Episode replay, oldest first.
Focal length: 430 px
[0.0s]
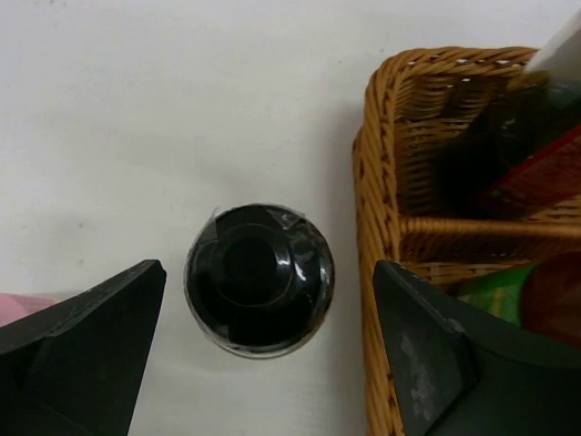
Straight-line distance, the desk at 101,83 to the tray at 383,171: 209 millimeters.
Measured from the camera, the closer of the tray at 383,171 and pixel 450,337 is pixel 450,337.
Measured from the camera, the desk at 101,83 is 302 millimeters away.
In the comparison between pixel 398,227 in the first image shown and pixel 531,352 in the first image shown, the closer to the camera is pixel 531,352 in the first image shown.
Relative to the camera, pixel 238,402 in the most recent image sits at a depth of 251 millimeters.
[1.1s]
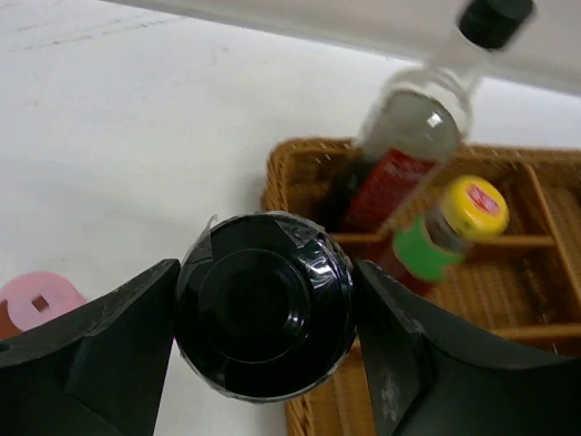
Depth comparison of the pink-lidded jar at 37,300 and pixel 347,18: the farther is pixel 347,18.
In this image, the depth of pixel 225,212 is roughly 418 millimeters.
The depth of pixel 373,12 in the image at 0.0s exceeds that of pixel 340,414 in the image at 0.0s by 72 millimeters.
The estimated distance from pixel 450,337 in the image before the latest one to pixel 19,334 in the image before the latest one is 83 millimeters.
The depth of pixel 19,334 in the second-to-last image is 82 millimeters.
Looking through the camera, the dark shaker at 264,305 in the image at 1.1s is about 122 millimeters away.
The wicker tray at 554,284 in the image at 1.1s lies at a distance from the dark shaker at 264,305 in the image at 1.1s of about 384 millimeters.
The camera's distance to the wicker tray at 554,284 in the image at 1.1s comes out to 407 millimeters.
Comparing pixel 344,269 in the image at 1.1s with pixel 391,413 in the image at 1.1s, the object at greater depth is pixel 344,269 in the image at 1.1s.
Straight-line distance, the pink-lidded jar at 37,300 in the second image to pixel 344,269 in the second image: 203 millimeters.
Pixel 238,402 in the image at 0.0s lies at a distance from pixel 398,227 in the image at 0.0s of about 137 millimeters.
